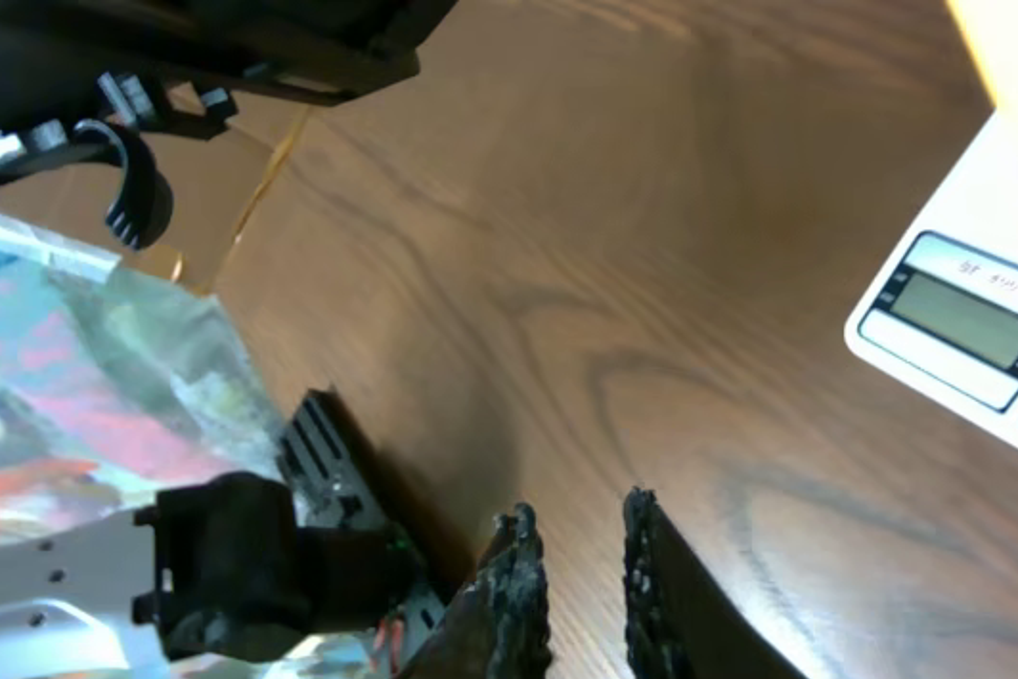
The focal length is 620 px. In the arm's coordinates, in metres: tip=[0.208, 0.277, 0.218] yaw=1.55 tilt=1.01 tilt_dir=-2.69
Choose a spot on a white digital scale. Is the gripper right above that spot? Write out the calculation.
White digital scale: pixel (974, 322)
Where the gripper would land: (876, 608)
Gap right in the image: about 0.063 m
Gap up in the image: about 0.107 m
Image right, in the arm's axes = (cos(yaw), sin(yaw)) = (cos(1.55), sin(1.55)) = (0.021, 1.000)
Image up, in the arm's axes = (-sin(yaw), cos(yaw)) = (-1.000, 0.021)
Move = gap right * image right + gap up * image up = 0.063 * (0.021, 1.000) + 0.107 * (-1.000, 0.021) = (-0.106, 0.065) m
Target = tip + move = (0.208, 0.277) + (-0.106, 0.065) = (0.102, 0.342) m
Length of the move = sqrt((-0.106)^2 + 0.065^2) = 0.124 m
Lined up (within 0.02 m)? 0.124 >= 0.02, so no
